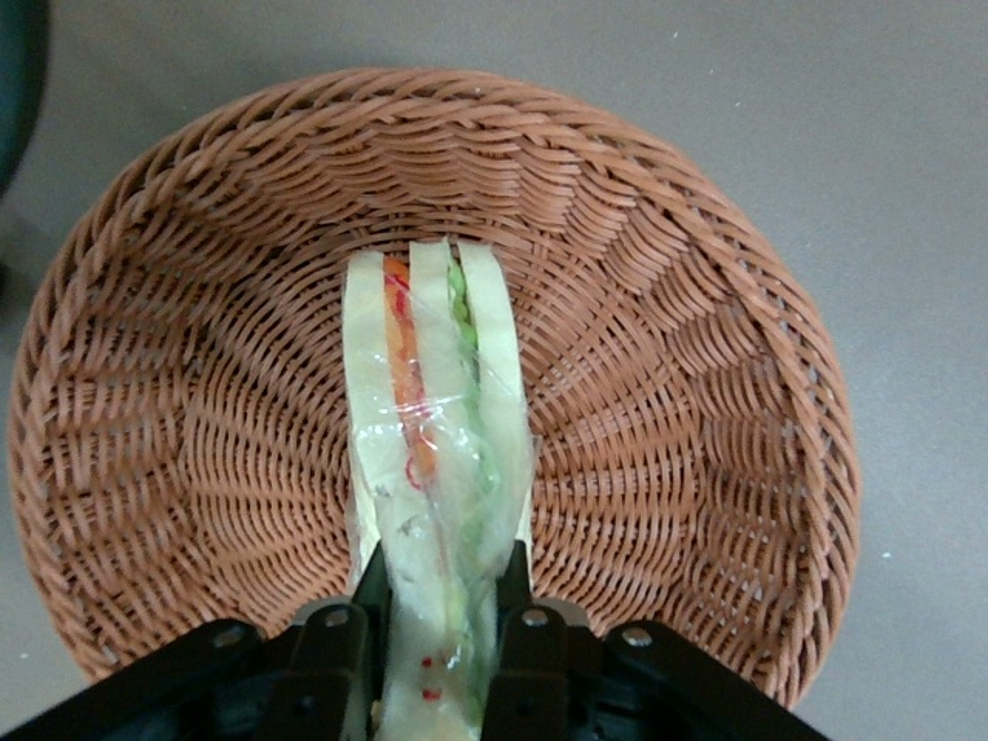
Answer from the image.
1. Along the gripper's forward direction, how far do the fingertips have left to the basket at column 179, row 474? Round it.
9 cm
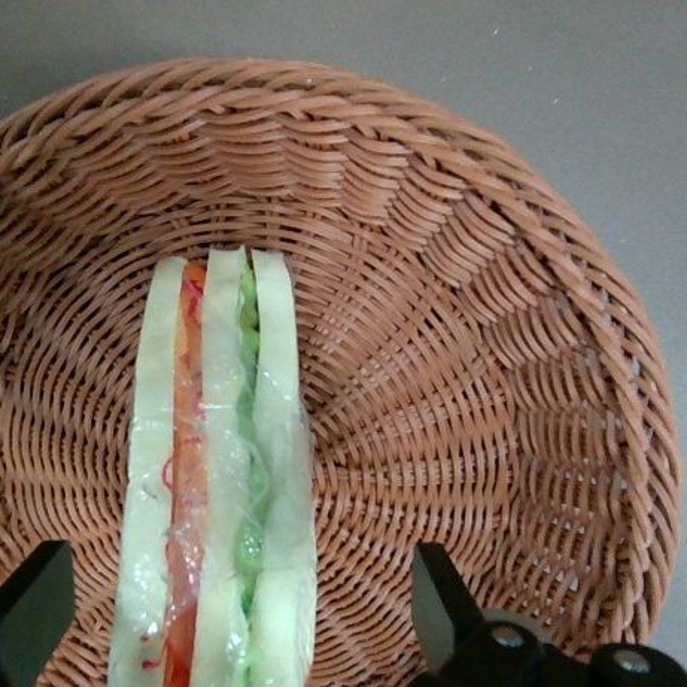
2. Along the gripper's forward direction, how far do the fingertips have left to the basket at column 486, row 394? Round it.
7 cm
